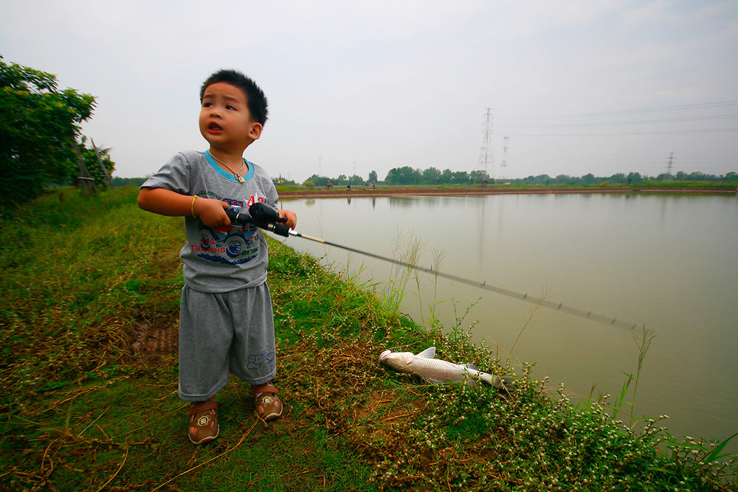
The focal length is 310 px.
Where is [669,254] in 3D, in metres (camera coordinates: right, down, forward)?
(5.37, 0.15, 5.51)

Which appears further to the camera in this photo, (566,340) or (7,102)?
(7,102)

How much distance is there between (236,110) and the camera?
138 cm

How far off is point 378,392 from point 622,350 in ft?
7.77

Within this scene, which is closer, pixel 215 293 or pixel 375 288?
pixel 215 293

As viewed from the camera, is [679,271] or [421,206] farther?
[421,206]

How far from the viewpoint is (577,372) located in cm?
244

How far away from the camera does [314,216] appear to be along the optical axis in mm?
10164

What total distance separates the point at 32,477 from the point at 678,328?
15.5 feet

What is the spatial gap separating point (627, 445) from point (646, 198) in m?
25.9

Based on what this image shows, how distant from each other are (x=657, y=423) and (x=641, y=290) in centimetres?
252

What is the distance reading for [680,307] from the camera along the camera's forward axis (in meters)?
3.47

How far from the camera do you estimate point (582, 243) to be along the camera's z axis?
6.31 m

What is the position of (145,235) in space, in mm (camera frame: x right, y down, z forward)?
(-3608, -167, 4980)

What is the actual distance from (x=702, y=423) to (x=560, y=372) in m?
0.80

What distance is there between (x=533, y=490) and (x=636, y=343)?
2119 mm

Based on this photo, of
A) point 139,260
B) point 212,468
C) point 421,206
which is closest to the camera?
point 212,468

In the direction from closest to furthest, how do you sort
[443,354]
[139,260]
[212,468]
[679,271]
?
[212,468], [443,354], [139,260], [679,271]

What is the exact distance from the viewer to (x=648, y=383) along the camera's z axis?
2.35 metres

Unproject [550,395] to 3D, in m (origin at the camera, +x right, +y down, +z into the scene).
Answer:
(1.24, 1.02, 2.09)

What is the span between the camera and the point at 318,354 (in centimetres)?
213

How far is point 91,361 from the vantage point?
1846 mm

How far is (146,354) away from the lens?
2.09 meters
